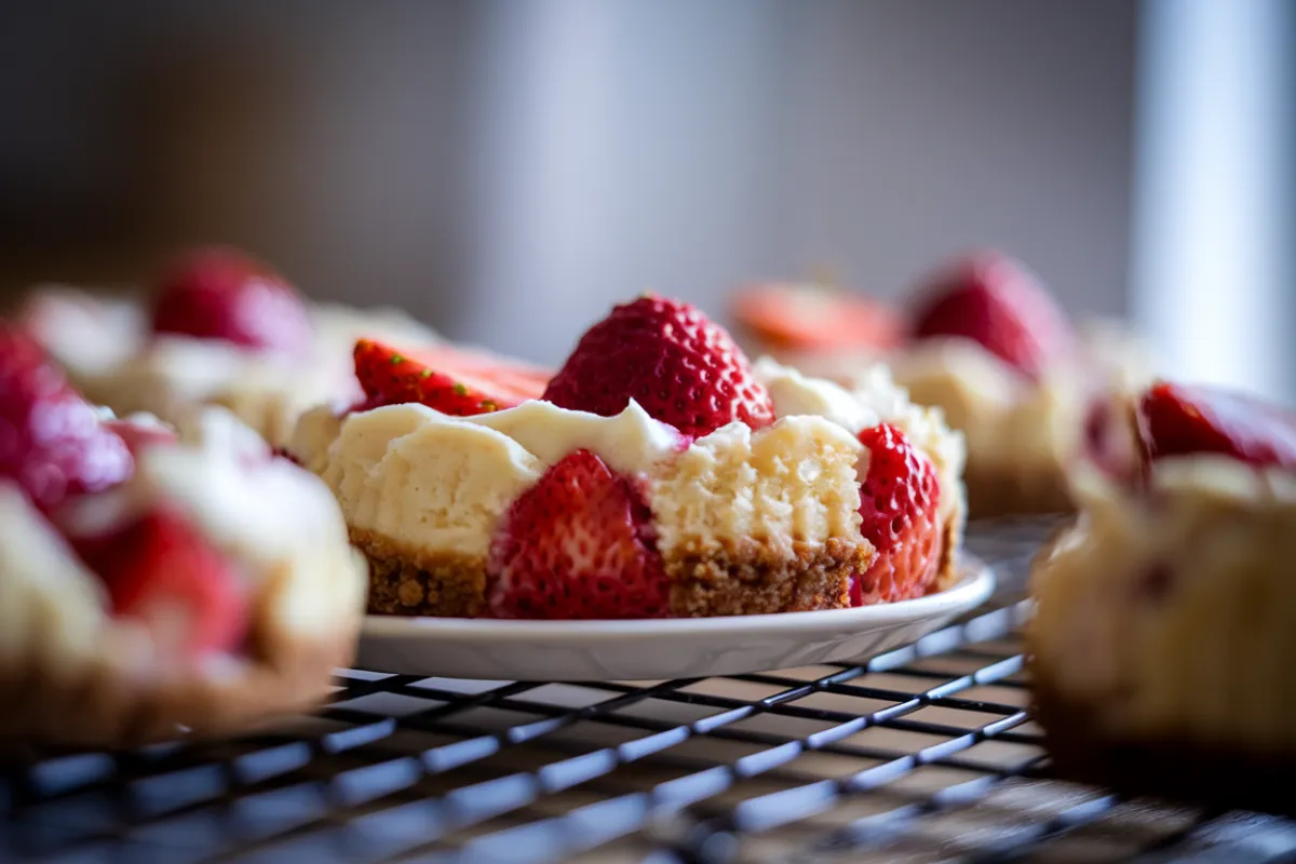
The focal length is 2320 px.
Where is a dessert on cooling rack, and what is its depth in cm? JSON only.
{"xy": [636, 482], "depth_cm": 29.0}
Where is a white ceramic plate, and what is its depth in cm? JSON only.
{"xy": [656, 638], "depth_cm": 27.6}
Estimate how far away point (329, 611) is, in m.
0.252
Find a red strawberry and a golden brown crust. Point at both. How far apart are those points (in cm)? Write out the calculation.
Red strawberry: pixel (661, 370), depth ≈ 30.1 cm
Golden brown crust: pixel (688, 576), depth ≈ 28.9 cm
Difference across the image ≈ 2.6 cm
Depth difference = 30.1 - 28.9 = 1.2 cm
Total distance = √(difference across the image² + depth difference²) = √(2.6² + 1.2²) = 2.9 cm
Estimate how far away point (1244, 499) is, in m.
0.251
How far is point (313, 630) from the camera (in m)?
0.249
